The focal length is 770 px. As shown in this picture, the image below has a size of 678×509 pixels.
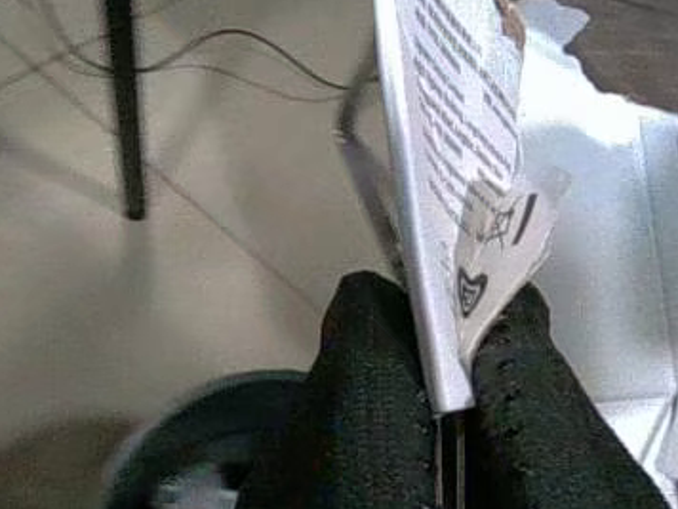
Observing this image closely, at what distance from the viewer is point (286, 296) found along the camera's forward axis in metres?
0.87

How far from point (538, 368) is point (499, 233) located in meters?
0.03

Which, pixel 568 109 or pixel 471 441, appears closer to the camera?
pixel 471 441

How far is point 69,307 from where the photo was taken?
0.82 m

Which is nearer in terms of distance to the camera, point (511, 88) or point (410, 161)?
point (410, 161)

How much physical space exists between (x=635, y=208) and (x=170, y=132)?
859 millimetres

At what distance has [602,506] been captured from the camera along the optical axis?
0.198ft

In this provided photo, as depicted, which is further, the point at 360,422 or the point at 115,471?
the point at 115,471

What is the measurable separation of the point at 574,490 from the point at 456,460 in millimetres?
12

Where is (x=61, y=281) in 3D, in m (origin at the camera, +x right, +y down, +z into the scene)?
(-0.294, 0.028, 0.834)

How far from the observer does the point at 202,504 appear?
59.1cm

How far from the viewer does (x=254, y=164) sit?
3.120ft

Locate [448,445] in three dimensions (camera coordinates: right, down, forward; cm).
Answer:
(1.0, 1.7, 7.0)

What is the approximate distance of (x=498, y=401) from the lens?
6.8cm

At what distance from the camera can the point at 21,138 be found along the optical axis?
2.987ft

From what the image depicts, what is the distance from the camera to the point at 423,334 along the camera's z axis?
70 millimetres

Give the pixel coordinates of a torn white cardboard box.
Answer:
(566, 220)

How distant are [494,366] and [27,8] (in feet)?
3.56
